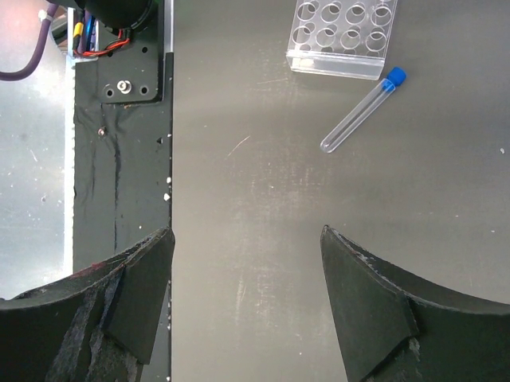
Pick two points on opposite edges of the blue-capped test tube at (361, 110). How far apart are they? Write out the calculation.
Physical span ≈ 8.9 cm
Edge pixels: (322, 150), (402, 70)
Span in pixels = √((402 − 322)² + (150 − 70)²) = 113 px
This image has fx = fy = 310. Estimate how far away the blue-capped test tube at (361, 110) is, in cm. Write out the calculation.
Distance = focal length × physical span ÷ span in pixels = 310 × 8.9 ÷ 113 = 24.4 cm
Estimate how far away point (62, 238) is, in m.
0.340
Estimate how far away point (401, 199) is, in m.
0.259
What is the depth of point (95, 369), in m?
0.075
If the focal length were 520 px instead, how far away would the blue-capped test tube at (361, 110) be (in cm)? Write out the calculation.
Distance = focal length × physical span ÷ span in pixels = 520 × 8.9 ÷ 113 = 41.0 cm
